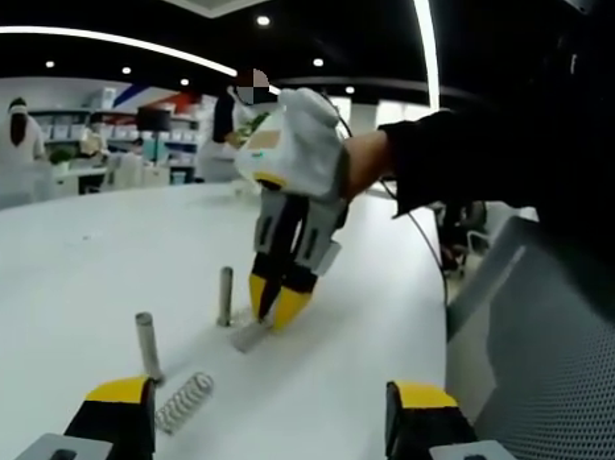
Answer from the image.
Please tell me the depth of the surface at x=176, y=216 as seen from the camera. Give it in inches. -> ~26.1 in
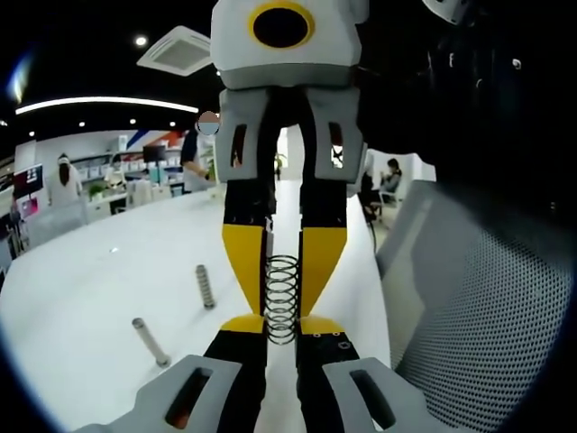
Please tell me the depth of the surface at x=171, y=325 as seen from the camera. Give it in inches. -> ~6.7 in
